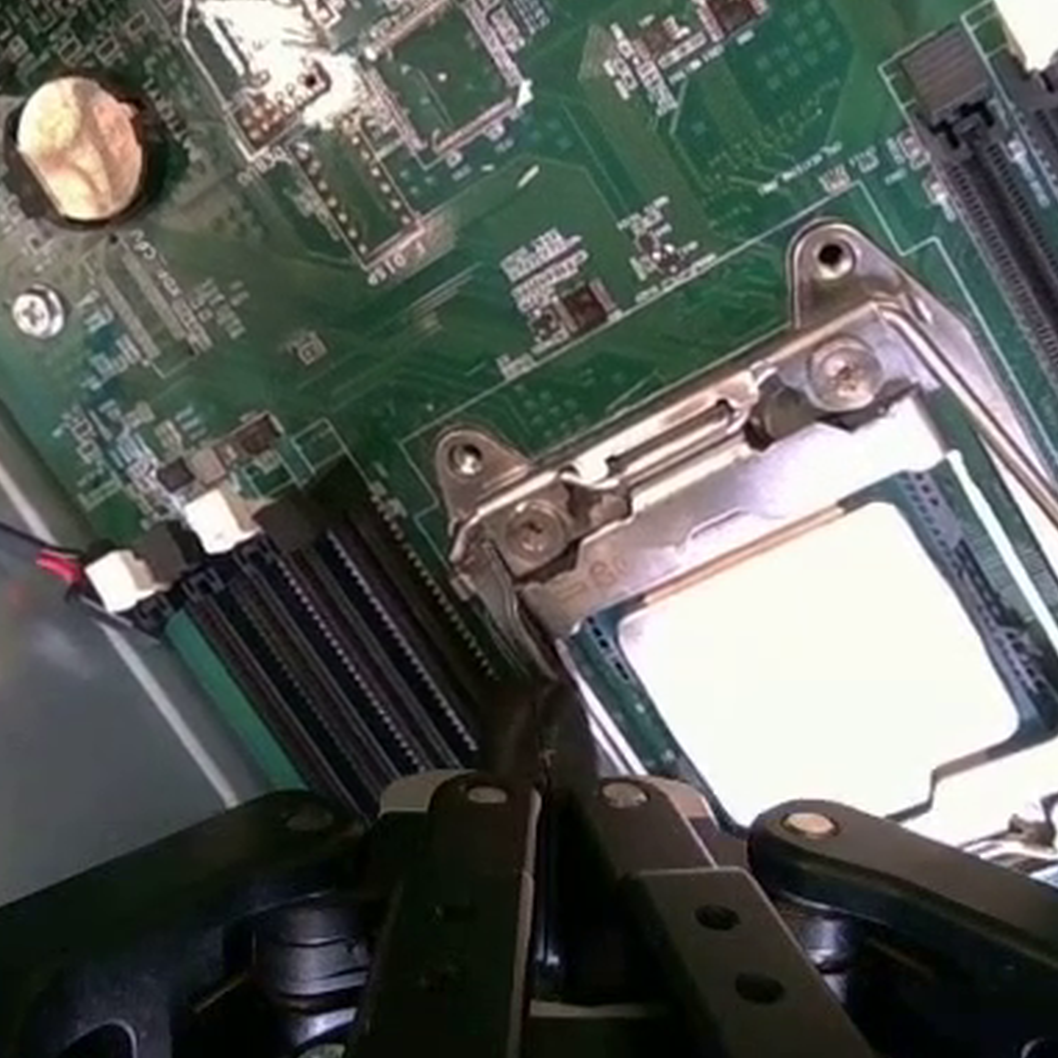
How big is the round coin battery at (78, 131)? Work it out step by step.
True size ≈ 2.1 cm
Opposite edges: (46, 81), (129, 212)
Size in the image = sqrt((129 - 46)^2 + (212 - 81)^2) = 155 px
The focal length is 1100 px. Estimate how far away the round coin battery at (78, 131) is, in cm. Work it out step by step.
Depth = focal length * true size / size in the image = 1100 * 2.1 / 155 = 14.9 cm
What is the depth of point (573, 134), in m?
0.141
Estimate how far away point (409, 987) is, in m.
0.076
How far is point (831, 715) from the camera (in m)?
0.148
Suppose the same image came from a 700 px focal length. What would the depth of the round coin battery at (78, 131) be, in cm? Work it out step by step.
Depth = focal length * true size / size in the image = 700 * 2.1 / 155 = 9.5 cm
